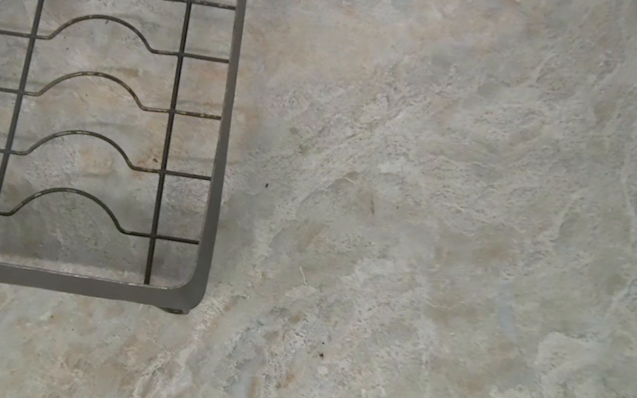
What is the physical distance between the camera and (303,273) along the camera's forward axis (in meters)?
0.267

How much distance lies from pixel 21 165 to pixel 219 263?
13.2 cm

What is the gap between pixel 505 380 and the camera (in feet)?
0.878

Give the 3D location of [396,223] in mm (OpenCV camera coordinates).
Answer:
(45, 16, 290)

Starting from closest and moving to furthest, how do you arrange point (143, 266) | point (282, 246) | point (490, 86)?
point (143, 266) < point (282, 246) < point (490, 86)

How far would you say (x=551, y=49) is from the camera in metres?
0.355

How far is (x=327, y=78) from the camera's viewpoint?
0.316m

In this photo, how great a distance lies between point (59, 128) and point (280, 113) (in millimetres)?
137

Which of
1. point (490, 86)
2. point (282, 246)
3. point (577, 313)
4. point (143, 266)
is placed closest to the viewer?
point (143, 266)

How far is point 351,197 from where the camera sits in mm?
290

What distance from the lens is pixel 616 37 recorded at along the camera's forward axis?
36.7 cm

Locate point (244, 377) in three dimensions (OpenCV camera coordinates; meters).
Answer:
(-0.042, 0.094, 0.240)

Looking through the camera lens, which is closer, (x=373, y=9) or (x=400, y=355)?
(x=400, y=355)

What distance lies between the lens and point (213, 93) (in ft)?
0.958

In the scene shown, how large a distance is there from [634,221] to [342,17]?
0.222 meters

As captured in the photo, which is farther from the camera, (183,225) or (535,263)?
(535,263)

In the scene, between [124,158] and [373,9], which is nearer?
[124,158]

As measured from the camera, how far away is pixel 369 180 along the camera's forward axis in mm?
296

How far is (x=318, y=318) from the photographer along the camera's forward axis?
0.851 ft

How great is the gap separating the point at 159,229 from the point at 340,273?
0.111 m

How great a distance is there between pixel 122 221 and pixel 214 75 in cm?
10.6

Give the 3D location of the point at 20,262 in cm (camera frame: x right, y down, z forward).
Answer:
(-17.3, 3.3, 23.6)

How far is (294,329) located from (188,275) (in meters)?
0.069
